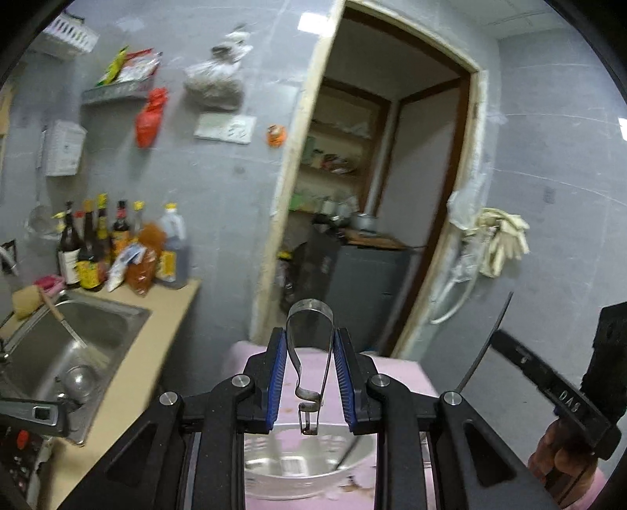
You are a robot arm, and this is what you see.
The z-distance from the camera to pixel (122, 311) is 476 millimeters.
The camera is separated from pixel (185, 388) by 910 millimeters.
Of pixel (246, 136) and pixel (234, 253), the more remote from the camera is pixel (234, 253).
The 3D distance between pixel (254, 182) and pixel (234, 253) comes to 232 millimeters.
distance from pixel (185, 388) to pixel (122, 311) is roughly 618 millimeters
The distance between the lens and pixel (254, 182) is 674 millimeters.
